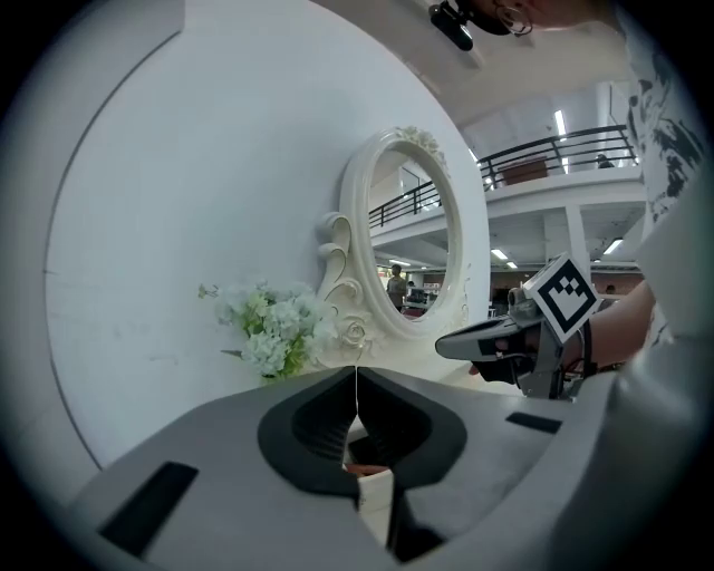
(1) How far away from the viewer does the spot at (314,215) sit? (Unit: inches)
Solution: 13.1in or so.
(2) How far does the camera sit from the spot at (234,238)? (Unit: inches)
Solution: Looks like 10.1in.
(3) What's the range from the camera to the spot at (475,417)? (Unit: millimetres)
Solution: The spot at (475,417) sits about 47mm away.
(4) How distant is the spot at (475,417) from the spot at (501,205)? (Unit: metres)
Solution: About 3.447m, straight-line.
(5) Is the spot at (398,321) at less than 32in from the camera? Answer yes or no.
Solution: Yes
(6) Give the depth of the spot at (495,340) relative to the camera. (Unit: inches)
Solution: The depth is 5.7in.
